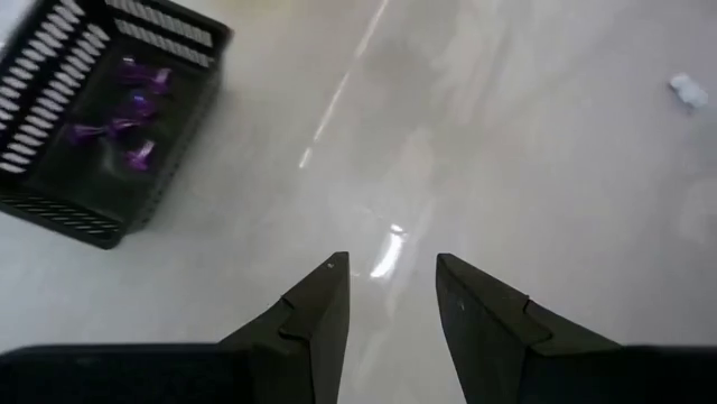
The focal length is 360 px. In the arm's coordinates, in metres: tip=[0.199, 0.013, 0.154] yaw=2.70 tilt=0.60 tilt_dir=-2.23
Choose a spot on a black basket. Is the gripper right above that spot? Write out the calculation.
Black basket: pixel (73, 189)
Spot straight below the gripper: (344, 282)
Gap right in the image ≈ -0.188 m
Gap up in the image ≈ 0.061 m
Image right, in the arm's axes = (cos(yaw), sin(yaw)) = (cos(2.70), sin(2.70)) = (-0.904, 0.427)
Image up, in the arm's axes = (-sin(yaw), cos(yaw)) = (-0.427, -0.904)
Move = gap right * image right + gap up * image up = -0.188 * (-0.904, 0.427) + 0.061 * (-0.427, -0.904) = (0.144, -0.135) m
New position = tip + move = (0.199, 0.013) + (0.144, -0.135) = (0.343, -0.122) m
Distance to move = sqrt(0.144^2 + (-0.135)^2) = 0.197 m
Lined up (within 0.02 m)? 0.197 >= 0.02, so no
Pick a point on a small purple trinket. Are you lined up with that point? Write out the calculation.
Small purple trinket: pixel (136, 73)
Spot straight below the gripper: (344, 282)
Gap right in the image ≈ -0.158 m
Gap up in the image ≈ 0.150 m
Image right, in the arm's axes = (cos(yaw), sin(yaw)) = (cos(2.70), sin(2.70)) = (-0.904, 0.427)
Image up, in the arm's axes = (-sin(yaw), cos(yaw)) = (-0.427, -0.904)
Move = gap right * image right + gap up * image up = -0.158 * (-0.904, 0.427) + 0.150 * (-0.427, -0.904) = (0.079, -0.203) m
New position = tip + move = (0.199, 0.013) + (0.079, -0.203) = (0.278, -0.190) m
Distance to move = sqrt(0.079^2 + (-0.203)^2) = 0.218 m
Lined up (within 0.02 m)? 0.218 >= 0.02, so no
